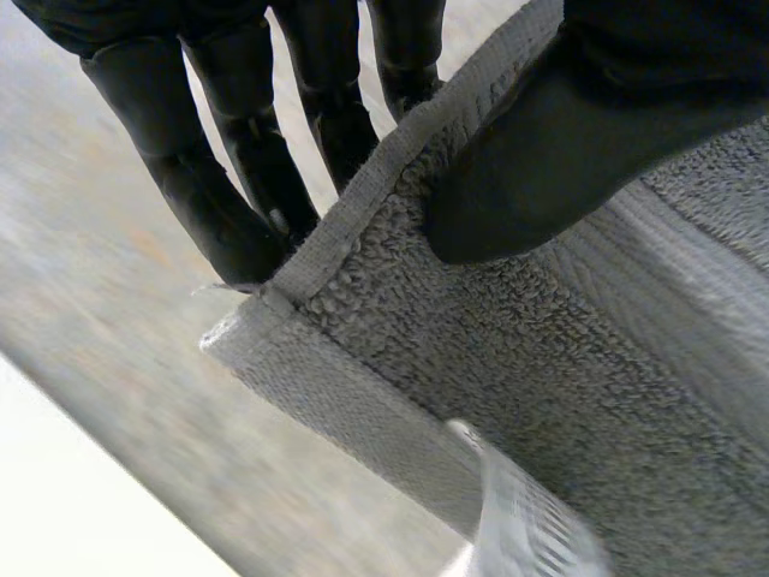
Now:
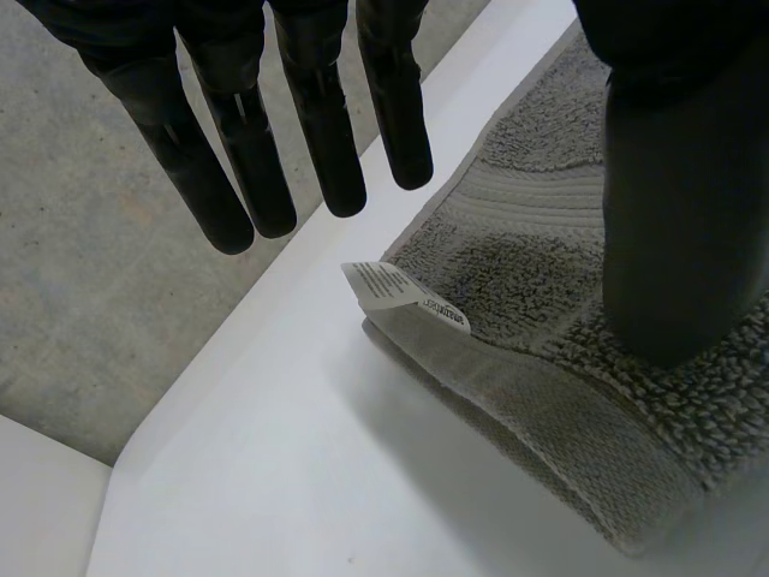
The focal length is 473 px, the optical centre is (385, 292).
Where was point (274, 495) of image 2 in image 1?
out of view
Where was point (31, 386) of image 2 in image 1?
out of view
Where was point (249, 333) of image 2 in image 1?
out of view
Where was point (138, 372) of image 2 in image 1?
out of view
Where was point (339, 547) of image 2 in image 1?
out of view
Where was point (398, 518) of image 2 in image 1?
out of view
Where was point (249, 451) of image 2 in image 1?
out of view
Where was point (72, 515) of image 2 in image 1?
out of view
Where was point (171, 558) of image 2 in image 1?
out of view
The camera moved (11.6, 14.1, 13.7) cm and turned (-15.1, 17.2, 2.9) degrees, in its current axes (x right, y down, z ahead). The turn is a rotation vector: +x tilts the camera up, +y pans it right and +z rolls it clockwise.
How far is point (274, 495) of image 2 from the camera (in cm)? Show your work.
Match in image 1: out of view, so can't triangulate
Estimated depth ≈ 24.3 cm
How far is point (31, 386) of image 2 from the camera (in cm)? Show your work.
Match in image 1: out of view, so can't triangulate
Estimated depth ≈ 51.0 cm
